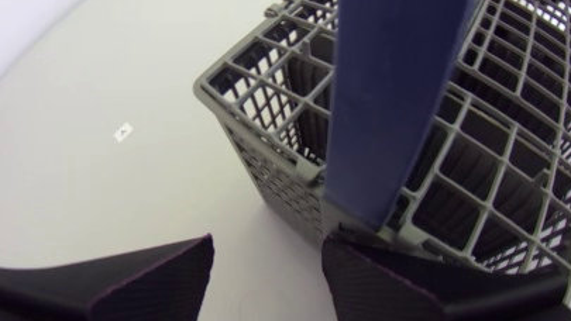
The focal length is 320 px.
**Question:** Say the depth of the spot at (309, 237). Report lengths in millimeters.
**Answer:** About 185 mm

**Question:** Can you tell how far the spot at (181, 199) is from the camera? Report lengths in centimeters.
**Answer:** About 22.6 cm

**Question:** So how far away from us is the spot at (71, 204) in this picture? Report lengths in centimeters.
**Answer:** About 23.6 cm

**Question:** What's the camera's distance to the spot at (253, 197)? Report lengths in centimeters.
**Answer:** About 21.9 cm

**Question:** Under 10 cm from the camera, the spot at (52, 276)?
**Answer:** Yes

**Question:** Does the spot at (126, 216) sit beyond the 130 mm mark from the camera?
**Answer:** Yes

